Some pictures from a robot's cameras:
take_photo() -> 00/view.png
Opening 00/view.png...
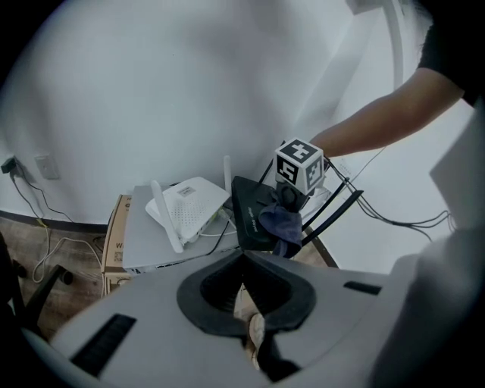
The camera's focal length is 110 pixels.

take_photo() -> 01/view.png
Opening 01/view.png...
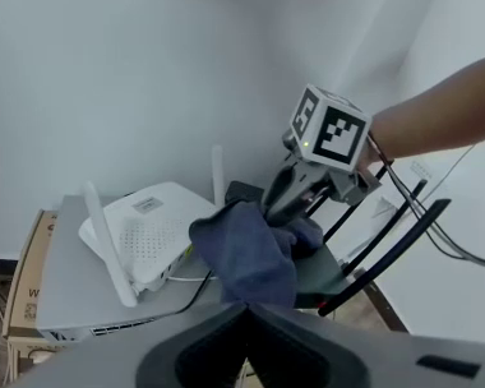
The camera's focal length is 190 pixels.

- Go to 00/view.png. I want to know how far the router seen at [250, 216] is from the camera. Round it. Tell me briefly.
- Close to 26 centimetres.
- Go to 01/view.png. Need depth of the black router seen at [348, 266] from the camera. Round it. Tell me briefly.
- 28 centimetres, roughly.
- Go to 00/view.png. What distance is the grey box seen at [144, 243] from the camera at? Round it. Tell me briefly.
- Roughly 16 centimetres from the viewpoint.
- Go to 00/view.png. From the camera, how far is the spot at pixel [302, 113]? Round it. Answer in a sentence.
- I'd say 34 centimetres.
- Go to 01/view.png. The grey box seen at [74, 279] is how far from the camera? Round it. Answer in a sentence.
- The depth is 16 centimetres.
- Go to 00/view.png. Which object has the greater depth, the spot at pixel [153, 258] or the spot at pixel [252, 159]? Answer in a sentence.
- The spot at pixel [252, 159] is further.
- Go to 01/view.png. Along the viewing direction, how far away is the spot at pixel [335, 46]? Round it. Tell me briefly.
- Close to 31 centimetres.
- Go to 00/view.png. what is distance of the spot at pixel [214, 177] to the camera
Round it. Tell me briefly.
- Around 40 centimetres.
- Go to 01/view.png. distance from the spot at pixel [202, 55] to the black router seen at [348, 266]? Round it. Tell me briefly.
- About 41 centimetres, straight-line.
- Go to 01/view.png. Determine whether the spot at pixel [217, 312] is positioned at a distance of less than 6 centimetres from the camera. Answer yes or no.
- no
